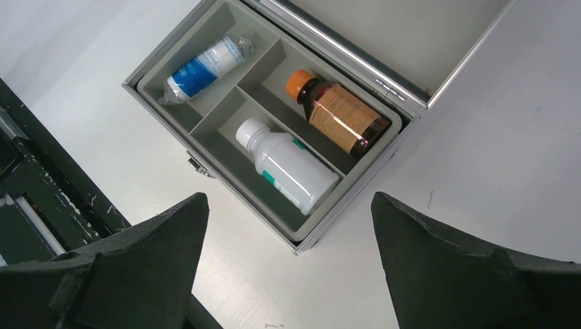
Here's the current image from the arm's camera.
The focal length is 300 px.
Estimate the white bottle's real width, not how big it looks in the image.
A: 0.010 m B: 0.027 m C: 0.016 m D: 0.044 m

D: 0.044 m

